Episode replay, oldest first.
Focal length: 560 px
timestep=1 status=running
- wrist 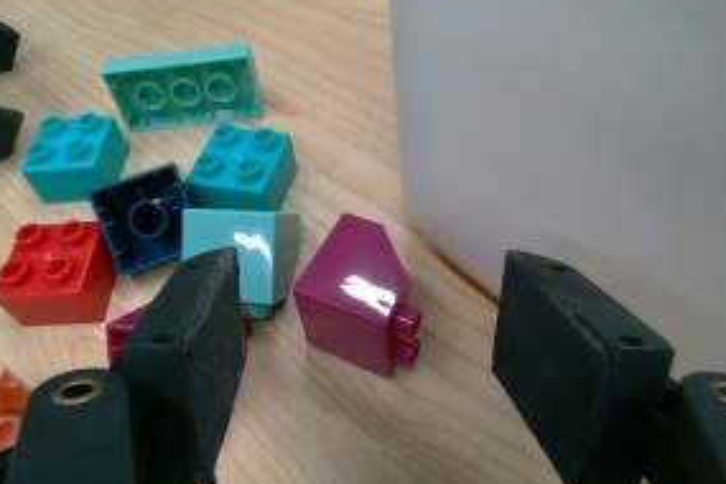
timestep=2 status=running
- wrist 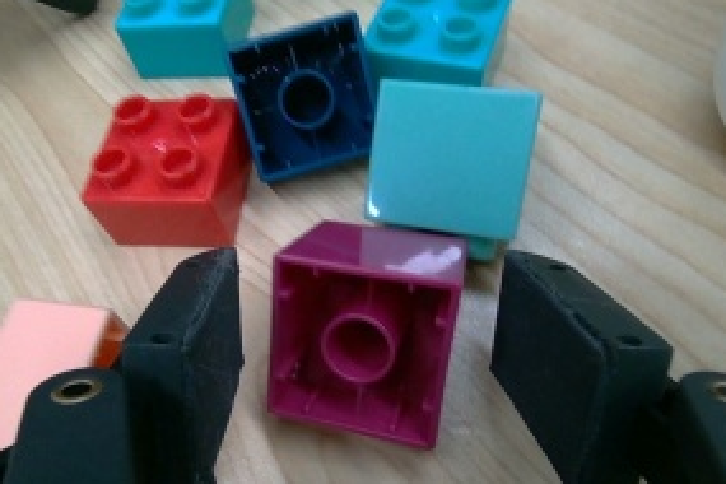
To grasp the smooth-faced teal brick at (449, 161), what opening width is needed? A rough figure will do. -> approx. 3 centimetres
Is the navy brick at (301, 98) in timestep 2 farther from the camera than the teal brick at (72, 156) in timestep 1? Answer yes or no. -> no
